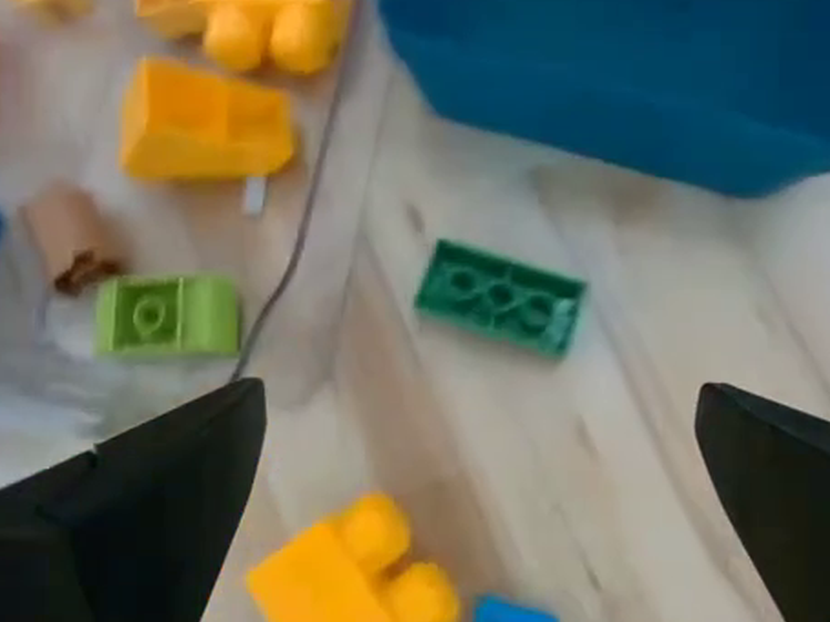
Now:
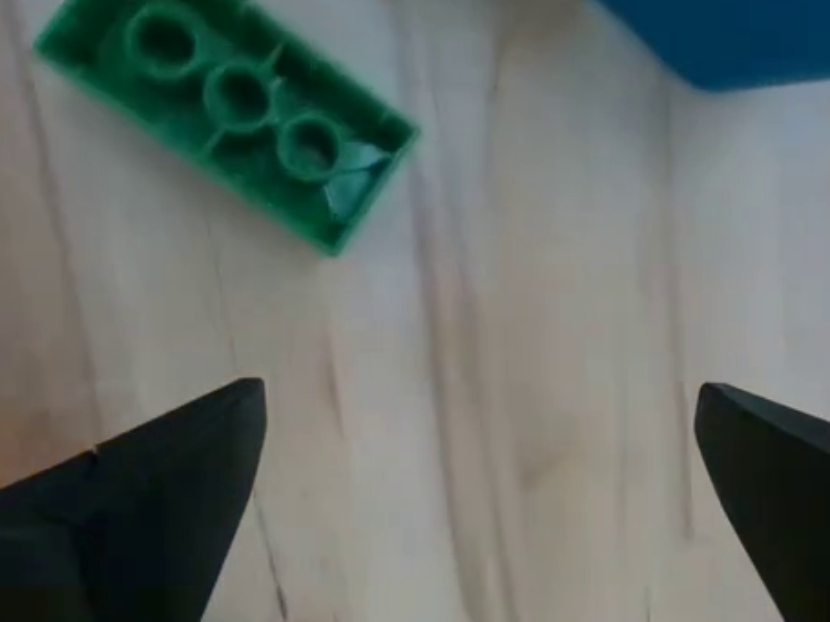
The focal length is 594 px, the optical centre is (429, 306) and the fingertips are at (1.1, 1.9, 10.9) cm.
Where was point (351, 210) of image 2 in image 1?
[565, 335]
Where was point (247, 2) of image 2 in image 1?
[491, 255]
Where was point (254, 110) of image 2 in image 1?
[506, 300]
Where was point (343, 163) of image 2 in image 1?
[555, 311]
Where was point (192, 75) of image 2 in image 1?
[477, 294]
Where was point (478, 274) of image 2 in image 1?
[651, 349]
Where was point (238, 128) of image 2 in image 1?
[500, 310]
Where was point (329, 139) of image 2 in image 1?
[544, 302]
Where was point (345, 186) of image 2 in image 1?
[559, 323]
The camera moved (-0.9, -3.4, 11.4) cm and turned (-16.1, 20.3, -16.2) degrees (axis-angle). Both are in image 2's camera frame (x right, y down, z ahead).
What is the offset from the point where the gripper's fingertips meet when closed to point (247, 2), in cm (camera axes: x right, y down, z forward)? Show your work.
Same point in image 1: (491, 255)
Lens distortion: small
Corrected for the turn = (491, 255) rotated by (16.1, -20.3, 16.2) degrees = (314, 65)
Shift in x = 314 - 247 = 67 px
Pixels from centre = 314 - 429 = -115 px
Depth = (focal length * move right - pixels from centre * move ahead) / shift = (594 * (-0.9) - (-115) * 11.4) / 67 = (-534.6 - (-1311)) / 67 = 776.4 / 67 = 11.6 cm
Right of the camera = (x - centre x) * depth / focal length = (247 - 429) * 11.6 / 594 = -3.6 cm
Down from the camera = (y - centre y) * depth / focal length = (2 - 306) * 11.6 / 594 = -5.9 cm
Offset = (right, down, depth) - fingertips = (-3.6, -5.9, 11.6) - (1.1, 1.9, 10.9) = (-4.7, -7.8, 0.7) cm
If I closed now, would that point be between the fingertips? no
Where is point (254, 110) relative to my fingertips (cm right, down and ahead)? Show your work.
Same point in image 1: (506, 300)
Lens distortion: small
Corrected for the turn = (506, 300) rotated by (16.1, -20.3, 16.2) degrees = (317, 119)
Shift in x = 317 - 254 = 63 px
Pixels from centre = 317 - 429 = -112 px
Depth = (focal length * move right - pixels from centre * move ahead) / shift = (594 * (-0.9) - (-112) * 11.4) / 63 = (-534.6 - (-1276.8)) / 63 = 742.2 / 63 = 11.8 cm
Right of the camera = (x - centre x) * depth / focal length = (254 - 429) * 11.8 / 594 = -3.5 cm
Down from the camera = (y - centre y) * depth / focal length = (110 - 306) * 11.8 / 594 = -3.9 cm
Offset = (right, down, depth) - fingertips = (-3.5, -3.9, 11.8) - (1.1, 1.9, 10.9) = (-4.6, -5.8, 0.9) cm
If I closed now, would that point be between the fingertips? no
